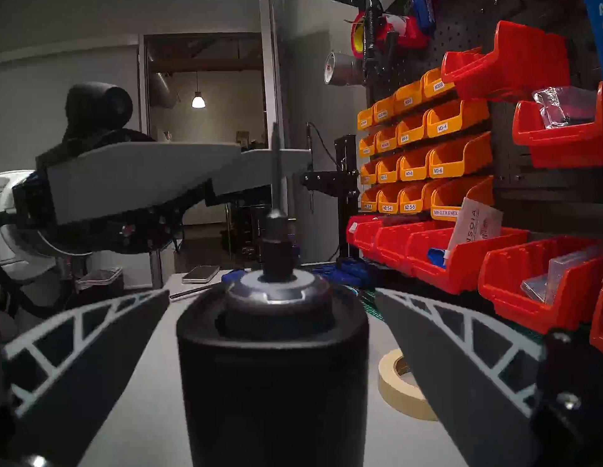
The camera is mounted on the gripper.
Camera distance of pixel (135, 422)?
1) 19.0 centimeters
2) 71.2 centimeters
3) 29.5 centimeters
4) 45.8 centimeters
3
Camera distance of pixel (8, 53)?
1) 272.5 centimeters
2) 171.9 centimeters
2
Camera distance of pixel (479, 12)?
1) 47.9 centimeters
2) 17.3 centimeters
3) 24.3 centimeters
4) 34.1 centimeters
1
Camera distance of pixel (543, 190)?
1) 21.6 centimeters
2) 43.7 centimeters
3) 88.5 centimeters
2
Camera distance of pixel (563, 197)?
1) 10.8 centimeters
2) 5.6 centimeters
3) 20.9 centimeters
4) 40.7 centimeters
4
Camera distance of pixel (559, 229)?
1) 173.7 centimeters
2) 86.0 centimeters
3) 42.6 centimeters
3
